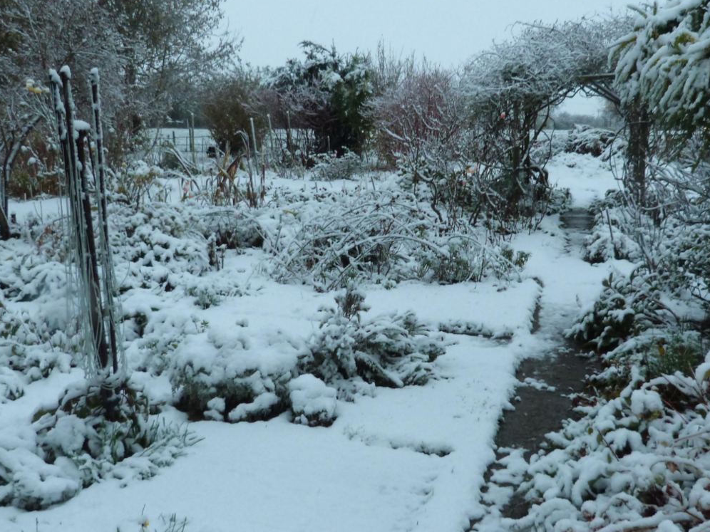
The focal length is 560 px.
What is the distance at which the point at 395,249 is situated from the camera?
5.68 metres

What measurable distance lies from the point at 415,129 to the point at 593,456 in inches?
317

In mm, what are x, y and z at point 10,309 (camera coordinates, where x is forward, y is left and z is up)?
(4063, 2336, -295)

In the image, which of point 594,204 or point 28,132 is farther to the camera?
point 594,204

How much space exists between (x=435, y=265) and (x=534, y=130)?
4.46 m

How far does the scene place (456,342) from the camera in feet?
12.4

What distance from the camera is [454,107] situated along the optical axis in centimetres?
891

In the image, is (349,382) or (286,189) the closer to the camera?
(349,382)

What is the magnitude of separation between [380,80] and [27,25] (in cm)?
910

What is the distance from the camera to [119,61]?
7.36 meters

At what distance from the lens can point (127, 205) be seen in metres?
5.99

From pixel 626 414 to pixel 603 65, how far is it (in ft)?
19.4

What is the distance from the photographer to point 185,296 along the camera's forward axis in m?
4.61

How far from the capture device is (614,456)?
1.84 metres

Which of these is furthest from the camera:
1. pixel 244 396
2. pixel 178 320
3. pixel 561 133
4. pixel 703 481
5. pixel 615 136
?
pixel 561 133

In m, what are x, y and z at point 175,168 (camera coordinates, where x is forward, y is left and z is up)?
(13.33, 4.09, 2.25)

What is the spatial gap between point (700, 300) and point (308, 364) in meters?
2.73

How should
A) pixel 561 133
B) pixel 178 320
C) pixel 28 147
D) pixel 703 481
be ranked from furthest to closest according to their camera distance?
pixel 561 133 → pixel 28 147 → pixel 178 320 → pixel 703 481

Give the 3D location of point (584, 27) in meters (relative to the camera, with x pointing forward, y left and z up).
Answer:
(6.79, -2.89, 3.00)

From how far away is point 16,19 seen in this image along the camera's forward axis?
8780 millimetres

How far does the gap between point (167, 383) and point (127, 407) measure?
0.71 metres

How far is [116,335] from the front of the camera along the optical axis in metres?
2.38
